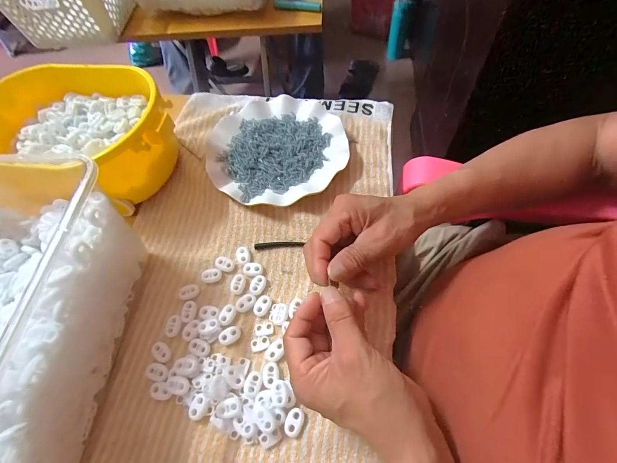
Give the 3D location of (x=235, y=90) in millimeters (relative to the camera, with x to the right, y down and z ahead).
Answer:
(-291, -563, 1275)

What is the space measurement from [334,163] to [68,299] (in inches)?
11.76

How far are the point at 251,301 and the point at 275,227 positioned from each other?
93 mm

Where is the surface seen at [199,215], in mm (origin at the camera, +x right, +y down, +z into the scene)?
(-138, -20, 403)

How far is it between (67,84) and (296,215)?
13.79 inches

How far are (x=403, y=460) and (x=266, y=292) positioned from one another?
0.19 meters

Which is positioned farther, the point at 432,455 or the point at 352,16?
the point at 352,16

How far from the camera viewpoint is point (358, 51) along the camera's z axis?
1.12 meters

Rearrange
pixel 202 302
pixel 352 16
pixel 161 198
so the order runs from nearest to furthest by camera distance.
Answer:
pixel 202 302
pixel 161 198
pixel 352 16

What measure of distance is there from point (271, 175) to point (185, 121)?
18.8 centimetres

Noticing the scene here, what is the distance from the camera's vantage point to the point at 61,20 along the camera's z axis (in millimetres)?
581

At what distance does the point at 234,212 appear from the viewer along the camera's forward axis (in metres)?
0.39

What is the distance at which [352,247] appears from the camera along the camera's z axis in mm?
285

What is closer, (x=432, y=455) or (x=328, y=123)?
(x=432, y=455)

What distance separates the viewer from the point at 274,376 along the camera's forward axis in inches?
11.67

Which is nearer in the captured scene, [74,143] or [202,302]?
[202,302]

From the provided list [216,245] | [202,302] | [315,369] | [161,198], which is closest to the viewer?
[315,369]

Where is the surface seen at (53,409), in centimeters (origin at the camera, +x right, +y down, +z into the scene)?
(-19.2, 13.5, 24.0)

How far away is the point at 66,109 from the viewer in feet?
1.37

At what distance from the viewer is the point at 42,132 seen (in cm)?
40.3

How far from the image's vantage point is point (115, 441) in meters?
0.29

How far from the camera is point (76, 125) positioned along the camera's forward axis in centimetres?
41.8

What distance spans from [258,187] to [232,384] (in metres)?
0.22
